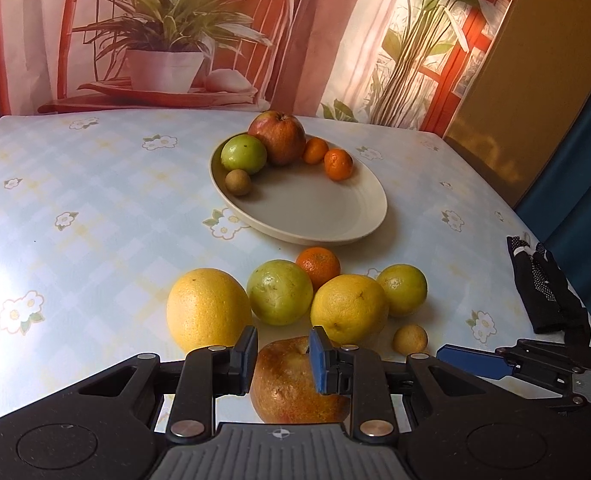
Looking at the mandarin at column 318, row 263 and the cream plate at column 331, row 220, the one further back is the cream plate.
The spot at pixel column 464, row 137 lies at roughly 78.0 centimeters from the camera.
Seen from the camera, the red apple at column 278, row 136 lies at a depth of 34.4 centimeters.
In camera coordinates, the large yellow citrus at column 208, row 307 has a depth of 17.6 centimeters.
Looking through the camera, the dark glove at column 546, row 287 is about 34.6 centimeters away.
The camera is separated from the yellow-green fruit at column 402, row 289 by 24.9 centimeters.
The depth of the table at column 74, row 207 is 26.2 centimeters.
The range from the camera to the lemon at column 348, row 307 is 20.5 centimeters.
